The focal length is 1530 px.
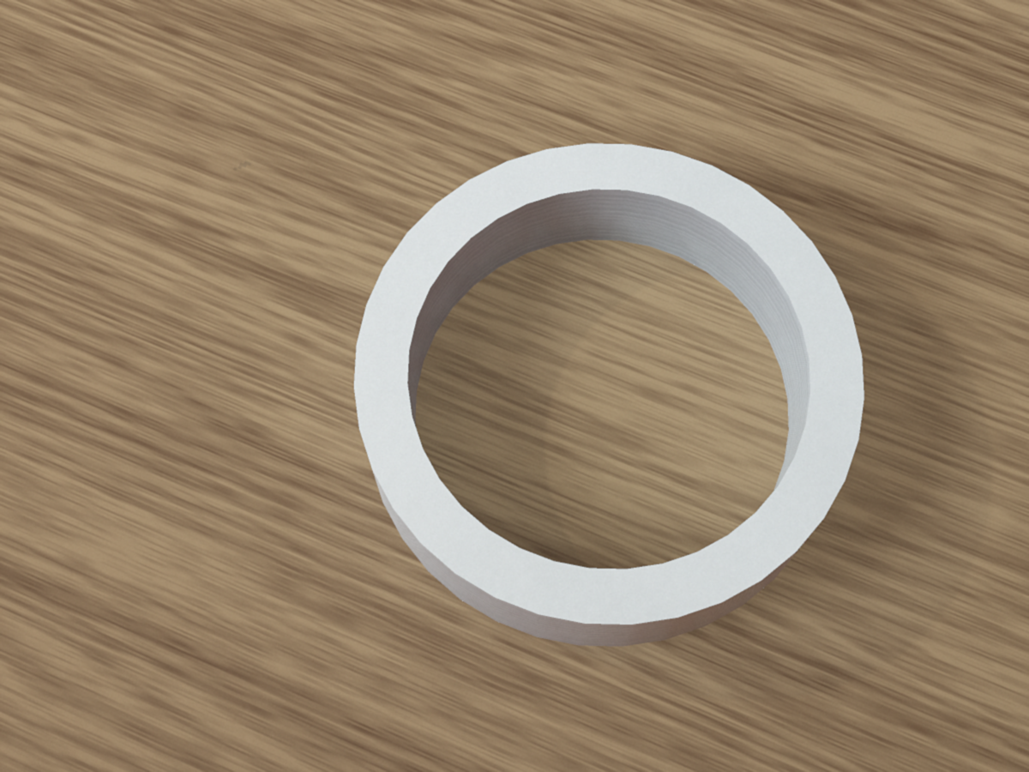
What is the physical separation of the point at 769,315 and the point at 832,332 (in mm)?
20

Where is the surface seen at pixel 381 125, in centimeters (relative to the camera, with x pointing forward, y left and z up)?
(33.2, 2.9, 5.7)

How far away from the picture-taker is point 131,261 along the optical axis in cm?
32.2

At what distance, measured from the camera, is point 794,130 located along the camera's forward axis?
332mm

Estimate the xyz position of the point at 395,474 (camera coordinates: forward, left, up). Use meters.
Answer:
(0.282, 0.022, -0.016)

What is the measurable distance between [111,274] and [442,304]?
0.234 feet

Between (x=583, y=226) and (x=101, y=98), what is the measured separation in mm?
110

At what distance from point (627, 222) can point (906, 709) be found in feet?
0.363

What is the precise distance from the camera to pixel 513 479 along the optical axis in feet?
1.005

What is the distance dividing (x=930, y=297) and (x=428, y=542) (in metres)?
0.120

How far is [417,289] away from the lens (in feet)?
0.963

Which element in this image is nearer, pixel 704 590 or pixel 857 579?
pixel 704 590

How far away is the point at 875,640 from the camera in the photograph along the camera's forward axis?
11.64 inches

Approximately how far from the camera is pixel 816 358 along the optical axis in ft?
0.948

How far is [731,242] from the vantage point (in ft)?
0.989

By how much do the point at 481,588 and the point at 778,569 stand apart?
0.183 feet

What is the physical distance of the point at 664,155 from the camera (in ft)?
0.994

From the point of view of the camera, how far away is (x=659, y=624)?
27.7cm

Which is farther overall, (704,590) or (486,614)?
(486,614)

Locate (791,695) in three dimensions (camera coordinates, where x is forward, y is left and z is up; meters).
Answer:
(0.292, -0.053, -0.059)
